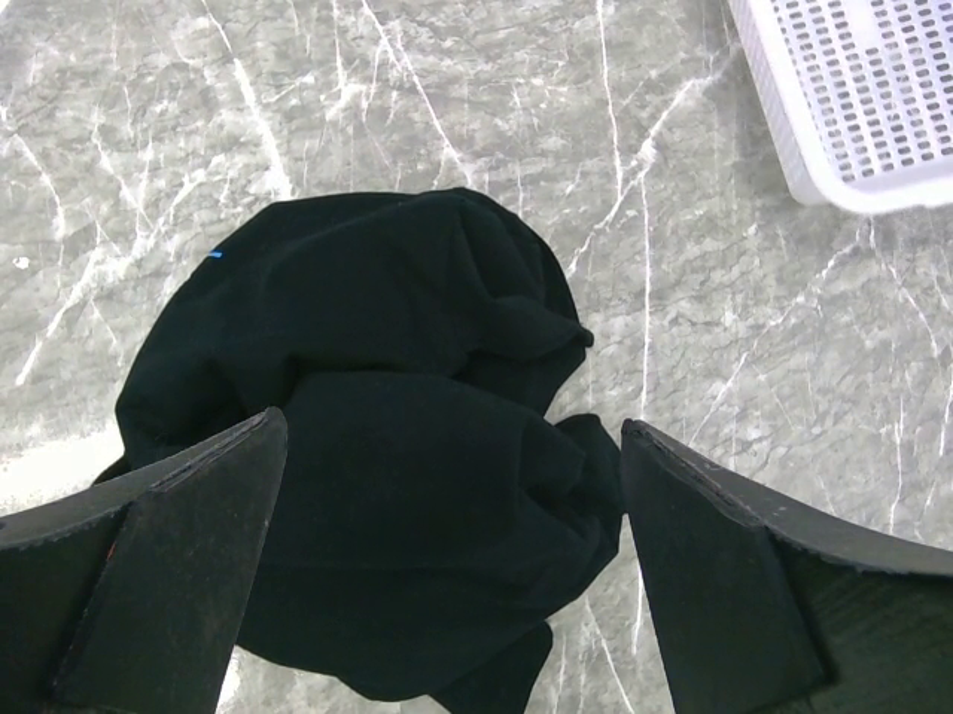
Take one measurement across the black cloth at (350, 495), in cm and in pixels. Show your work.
Physical size ~ 28.3 cm
Edges: (258, 654), (515, 216)
Apparent size = sqrt((515 - 258)**2 + (654 - 216)**2) = 508 px
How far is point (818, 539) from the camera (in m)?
0.076
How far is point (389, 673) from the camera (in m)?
0.287
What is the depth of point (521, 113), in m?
0.412
